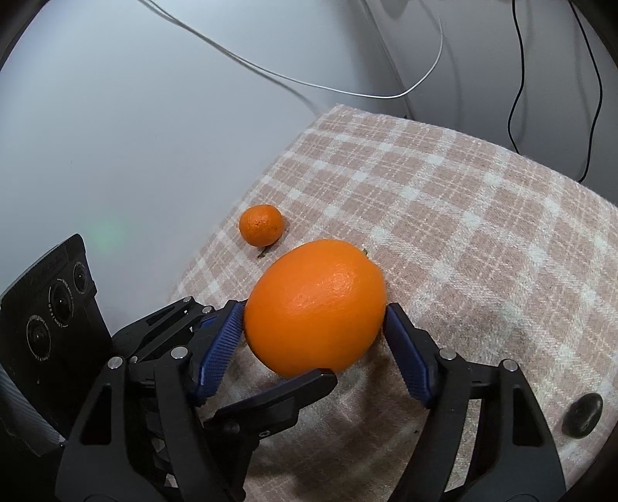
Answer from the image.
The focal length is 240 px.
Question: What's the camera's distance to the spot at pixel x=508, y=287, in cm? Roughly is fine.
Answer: Around 9 cm

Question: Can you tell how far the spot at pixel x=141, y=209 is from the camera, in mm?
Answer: Around 200 mm

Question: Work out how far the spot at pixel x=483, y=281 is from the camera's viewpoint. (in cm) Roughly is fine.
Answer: Around 10 cm

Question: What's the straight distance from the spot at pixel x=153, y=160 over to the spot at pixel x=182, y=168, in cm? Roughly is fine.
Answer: Around 3 cm

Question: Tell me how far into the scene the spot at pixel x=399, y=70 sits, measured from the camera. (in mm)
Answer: Around 304 mm

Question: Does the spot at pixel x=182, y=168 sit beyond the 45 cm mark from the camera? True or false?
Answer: False

